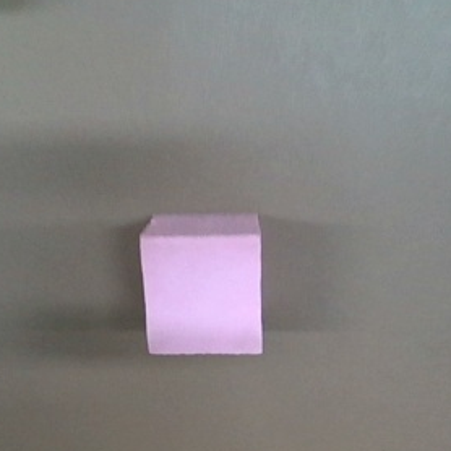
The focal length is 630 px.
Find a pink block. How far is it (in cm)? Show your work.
Position in the image: (201, 258)
Opposite edges: (145, 285), (261, 283)
Span in pixels = sqrt((261 - 145)^2 + (285 - 283)^2) = 116 px
Real span ≈ 5.8 cm
Distance = focal length * real span / span in pixels = 630 * 5.8 / 116 = 31.5 cm
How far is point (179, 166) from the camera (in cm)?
35.5
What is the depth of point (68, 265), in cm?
37.9
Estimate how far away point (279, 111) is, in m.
0.341
